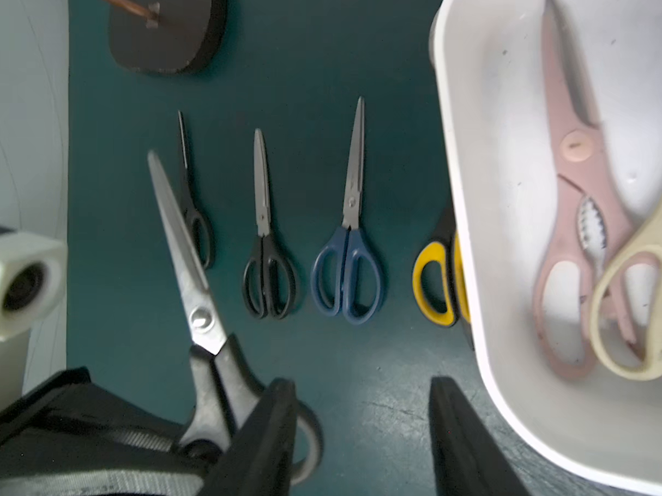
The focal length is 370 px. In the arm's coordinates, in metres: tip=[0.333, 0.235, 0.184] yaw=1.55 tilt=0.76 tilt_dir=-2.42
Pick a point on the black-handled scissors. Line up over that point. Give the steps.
Black-handled scissors: at (270, 265)
Going straight down, the gripper lands at: (473, 319)
Offset right in the image ≈ -0.196 m
Offset up in the image ≈ 0.009 m
Image right, in the arm's axes = (cos(yaw), sin(yaw)) = (cos(1.55), sin(1.55)) = (0.021, 1.000)
Image up, in the arm's axes = (-sin(yaw), cos(yaw)) = (-1.000, 0.021)
Move = offset right × image right + offset up × image up = -0.196 × (0.021, 1.000) + 0.009 × (-1.000, 0.021) = (-0.013, -0.196) m
Goal = tip + move = (0.333, 0.235) + (-0.013, -0.196) = (0.320, 0.039) m
Length of the move = √((-0.013)² + (-0.196)²) = 0.196 m
Lined up before the move (within 0.02 m)? 0.196 ≥ 0.02, so no
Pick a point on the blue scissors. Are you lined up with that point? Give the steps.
Blue scissors: at (346, 245)
Going straight down, the gripper lands at: (473, 319)
Offset right in the image ≈ -0.116 m
Offset up in the image ≈ 0.029 m
Image right, in the arm's axes = (cos(yaw), sin(yaw)) = (cos(1.55), sin(1.55)) = (0.021, 1.000)
Image up, in the arm's axes = (-sin(yaw), cos(yaw)) = (-1.000, 0.021)
Move = offset right × image right + offset up × image up = -0.116 × (0.021, 1.000) + 0.029 × (-1.000, 0.021) = (-0.031, -0.115) m
Goal = tip + move = (0.333, 0.235) + (-0.031, -0.115) = (0.302, 0.120) m
Length of the move = √((-0.031)² + (-0.115)²) = 0.119 m
Lined up (within 0.02 m)? 0.119 ≥ 0.02, so no
